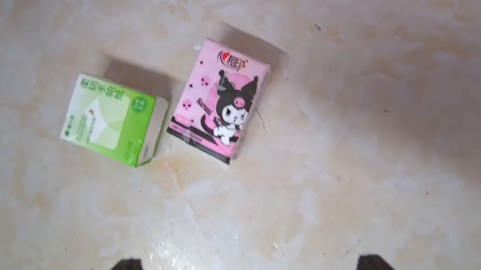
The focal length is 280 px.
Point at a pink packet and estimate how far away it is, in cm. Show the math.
Position in the image: (220, 101)
Edge pixels: (197, 148), (239, 52)
Apparent size = √((239 − 197)² + (148 − 52)²) = 105 px
Real size ≈ 7.0 cm
Depth = focal length × real size / apparent size = 280 × 7.0 / 105 = 18.7 cm
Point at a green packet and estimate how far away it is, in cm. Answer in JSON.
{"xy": [114, 120], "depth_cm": 21.3}
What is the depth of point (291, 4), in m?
0.220
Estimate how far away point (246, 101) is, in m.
0.194
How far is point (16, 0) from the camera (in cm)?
28.1
